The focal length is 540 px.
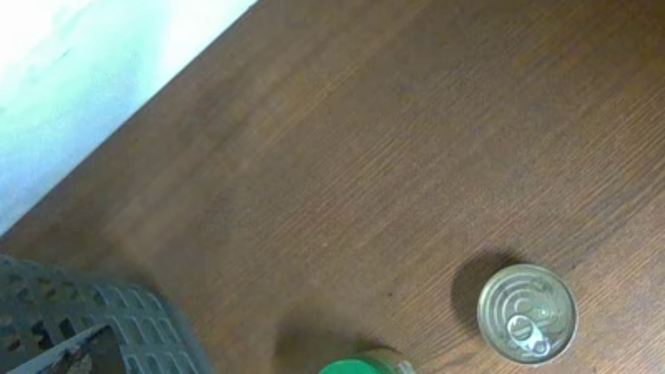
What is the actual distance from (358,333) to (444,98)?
0.227 m

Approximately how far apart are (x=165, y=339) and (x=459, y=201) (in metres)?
0.282

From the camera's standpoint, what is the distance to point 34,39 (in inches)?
19.02

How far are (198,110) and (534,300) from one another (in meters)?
0.390

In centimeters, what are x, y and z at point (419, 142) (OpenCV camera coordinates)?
(8.2, -4.2, 49.6)

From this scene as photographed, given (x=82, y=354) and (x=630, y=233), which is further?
(x=630, y=233)

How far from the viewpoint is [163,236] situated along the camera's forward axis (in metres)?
0.578

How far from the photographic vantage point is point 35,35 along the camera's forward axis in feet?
1.584

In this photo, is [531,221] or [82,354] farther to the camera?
[531,221]

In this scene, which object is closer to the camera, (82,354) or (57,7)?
(82,354)

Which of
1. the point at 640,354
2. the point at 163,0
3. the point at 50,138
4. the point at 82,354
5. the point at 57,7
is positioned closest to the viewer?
the point at 82,354

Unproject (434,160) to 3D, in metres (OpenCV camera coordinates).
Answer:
(0.095, -0.024, 0.488)

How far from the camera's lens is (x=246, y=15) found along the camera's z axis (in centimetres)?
59.6

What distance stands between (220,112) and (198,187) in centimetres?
8.1

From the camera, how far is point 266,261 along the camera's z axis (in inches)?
20.89

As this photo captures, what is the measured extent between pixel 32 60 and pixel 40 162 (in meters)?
0.139

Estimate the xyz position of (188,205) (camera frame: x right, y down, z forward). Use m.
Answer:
(-0.143, 0.018, 0.575)

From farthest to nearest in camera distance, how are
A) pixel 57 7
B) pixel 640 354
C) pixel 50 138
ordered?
pixel 50 138 > pixel 57 7 > pixel 640 354

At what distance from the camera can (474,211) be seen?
46.6 cm

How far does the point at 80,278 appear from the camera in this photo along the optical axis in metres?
0.450

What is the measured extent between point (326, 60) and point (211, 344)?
29.6 centimetres

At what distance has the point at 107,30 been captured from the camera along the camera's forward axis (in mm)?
519

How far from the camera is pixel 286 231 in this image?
0.528 metres
